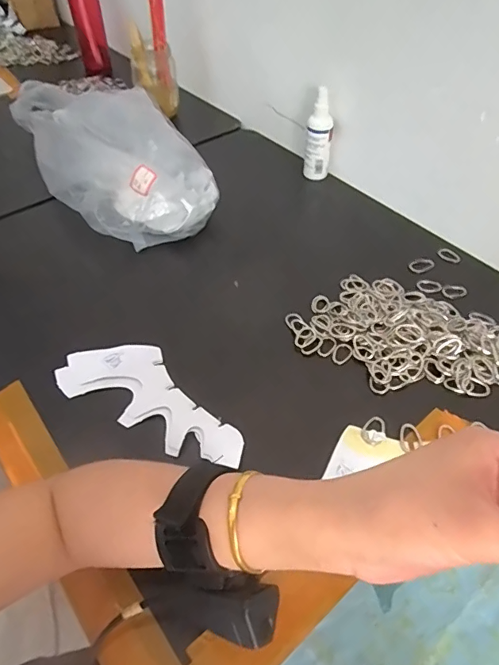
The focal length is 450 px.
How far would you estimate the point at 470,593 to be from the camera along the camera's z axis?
0.341 meters

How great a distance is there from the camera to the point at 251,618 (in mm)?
251

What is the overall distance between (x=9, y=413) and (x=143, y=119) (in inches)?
16.74

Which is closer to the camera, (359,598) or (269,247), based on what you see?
(359,598)

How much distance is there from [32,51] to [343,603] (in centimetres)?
123.0

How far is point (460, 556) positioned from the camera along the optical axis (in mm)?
182

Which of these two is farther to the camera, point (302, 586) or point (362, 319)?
point (362, 319)

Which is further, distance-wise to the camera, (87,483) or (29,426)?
(29,426)

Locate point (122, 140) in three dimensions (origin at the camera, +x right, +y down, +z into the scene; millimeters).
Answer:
(-178, -269, 635)

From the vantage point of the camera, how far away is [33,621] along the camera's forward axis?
940 millimetres

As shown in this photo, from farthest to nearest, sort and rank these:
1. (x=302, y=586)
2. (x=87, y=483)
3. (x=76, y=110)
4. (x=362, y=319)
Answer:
1. (x=76, y=110)
2. (x=362, y=319)
3. (x=302, y=586)
4. (x=87, y=483)

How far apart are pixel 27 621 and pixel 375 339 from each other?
3.175 feet

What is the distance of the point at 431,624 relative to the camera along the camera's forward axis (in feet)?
1.078

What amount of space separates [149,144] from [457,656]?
63.5 centimetres

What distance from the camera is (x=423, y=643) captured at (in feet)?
1.054

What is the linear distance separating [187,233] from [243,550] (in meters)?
0.464

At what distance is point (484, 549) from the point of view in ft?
0.582

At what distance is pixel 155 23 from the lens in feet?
2.536

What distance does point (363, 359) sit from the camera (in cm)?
48.6

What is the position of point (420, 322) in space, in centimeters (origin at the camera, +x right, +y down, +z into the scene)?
(19.0, -1.1, 50.0)

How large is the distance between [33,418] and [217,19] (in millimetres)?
722

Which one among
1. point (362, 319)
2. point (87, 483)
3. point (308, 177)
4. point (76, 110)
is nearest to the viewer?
point (87, 483)

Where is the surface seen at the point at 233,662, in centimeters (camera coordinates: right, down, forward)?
(-1.1, 23.6, 31.7)
